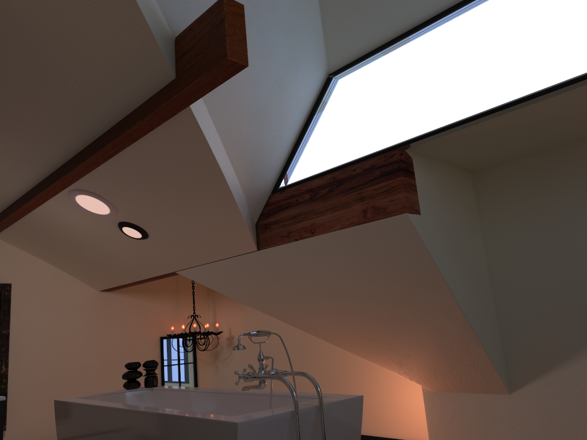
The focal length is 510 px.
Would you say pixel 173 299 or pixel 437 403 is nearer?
pixel 437 403

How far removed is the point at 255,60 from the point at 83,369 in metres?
3.74

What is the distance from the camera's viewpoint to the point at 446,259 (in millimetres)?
2771

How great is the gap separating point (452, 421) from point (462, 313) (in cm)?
86

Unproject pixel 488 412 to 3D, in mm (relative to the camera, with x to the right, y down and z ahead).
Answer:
(1167, 1035, 3046)

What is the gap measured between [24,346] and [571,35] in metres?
4.84

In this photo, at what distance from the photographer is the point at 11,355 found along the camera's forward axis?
15.1 ft

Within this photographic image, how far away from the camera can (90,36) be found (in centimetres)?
214

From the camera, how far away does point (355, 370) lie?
176 inches

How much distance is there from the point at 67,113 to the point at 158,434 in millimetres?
1714

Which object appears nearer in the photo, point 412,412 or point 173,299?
point 412,412

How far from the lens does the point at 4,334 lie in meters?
4.55

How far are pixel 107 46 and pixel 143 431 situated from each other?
1.87m

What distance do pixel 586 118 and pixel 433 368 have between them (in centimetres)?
166

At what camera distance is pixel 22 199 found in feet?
12.2

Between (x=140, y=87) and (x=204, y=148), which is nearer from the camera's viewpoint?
(x=140, y=87)

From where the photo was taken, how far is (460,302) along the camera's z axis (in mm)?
2776

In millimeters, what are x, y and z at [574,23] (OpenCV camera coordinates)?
(1197, -925, 2162)

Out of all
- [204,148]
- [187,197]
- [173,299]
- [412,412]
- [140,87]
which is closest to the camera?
[140,87]

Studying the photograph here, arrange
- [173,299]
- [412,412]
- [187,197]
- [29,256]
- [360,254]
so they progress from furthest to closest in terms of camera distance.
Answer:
[173,299] > [29,256] > [412,412] > [187,197] > [360,254]

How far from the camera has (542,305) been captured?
2.85 meters

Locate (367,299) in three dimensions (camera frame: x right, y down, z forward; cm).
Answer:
(46, 37, 314)

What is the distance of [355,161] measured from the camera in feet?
9.47
